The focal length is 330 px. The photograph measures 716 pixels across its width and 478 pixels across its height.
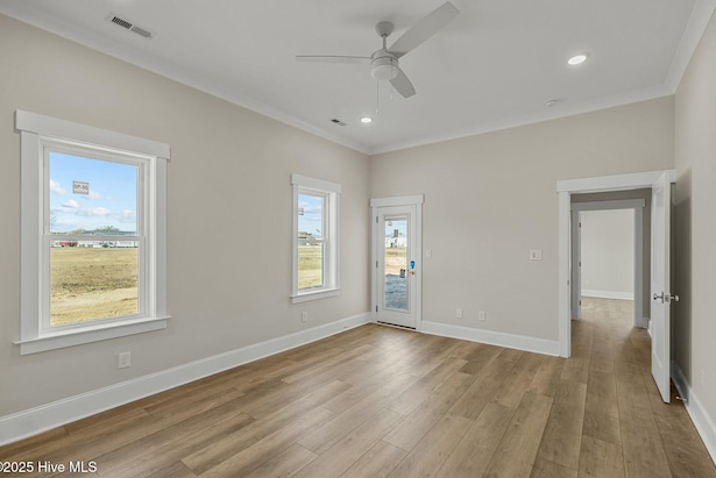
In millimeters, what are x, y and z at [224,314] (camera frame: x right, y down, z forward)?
(-1452, 823, 3617)

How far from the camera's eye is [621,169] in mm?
3684

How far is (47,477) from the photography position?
77.6 inches

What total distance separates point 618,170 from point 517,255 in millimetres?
1445

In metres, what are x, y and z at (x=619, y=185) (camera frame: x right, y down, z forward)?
(2.93, -0.60, 3.67)

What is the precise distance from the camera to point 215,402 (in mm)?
2883

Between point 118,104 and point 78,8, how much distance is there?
26.7 inches

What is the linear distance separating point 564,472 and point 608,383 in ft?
5.83

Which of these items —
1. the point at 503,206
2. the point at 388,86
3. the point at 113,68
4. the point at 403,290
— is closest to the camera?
the point at 113,68

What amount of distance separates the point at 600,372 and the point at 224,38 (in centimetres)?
487

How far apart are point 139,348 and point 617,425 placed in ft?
13.1

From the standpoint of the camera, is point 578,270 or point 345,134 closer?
point 345,134

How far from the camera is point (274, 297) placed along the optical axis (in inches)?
164

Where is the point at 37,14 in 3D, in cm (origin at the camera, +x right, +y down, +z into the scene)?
(-229, -160, 242)

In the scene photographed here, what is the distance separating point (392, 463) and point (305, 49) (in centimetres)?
323

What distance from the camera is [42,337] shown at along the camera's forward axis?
246 centimetres

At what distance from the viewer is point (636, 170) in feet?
11.8

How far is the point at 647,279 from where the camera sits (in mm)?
5396

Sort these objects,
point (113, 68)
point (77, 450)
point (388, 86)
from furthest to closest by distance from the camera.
1. point (388, 86)
2. point (113, 68)
3. point (77, 450)

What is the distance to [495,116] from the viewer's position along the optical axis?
4312mm

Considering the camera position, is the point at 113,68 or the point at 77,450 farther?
the point at 113,68

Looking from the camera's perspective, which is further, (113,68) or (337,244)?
(337,244)

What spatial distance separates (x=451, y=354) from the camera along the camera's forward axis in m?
4.13
